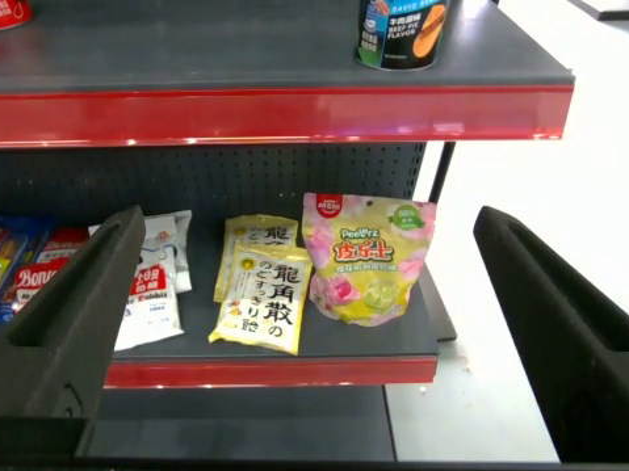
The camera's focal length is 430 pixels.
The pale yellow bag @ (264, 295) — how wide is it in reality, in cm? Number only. 12.4
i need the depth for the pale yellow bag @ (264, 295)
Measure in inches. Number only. 27.5
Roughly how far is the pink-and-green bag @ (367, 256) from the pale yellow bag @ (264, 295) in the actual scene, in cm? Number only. 17.9
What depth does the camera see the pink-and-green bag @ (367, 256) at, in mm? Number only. 627
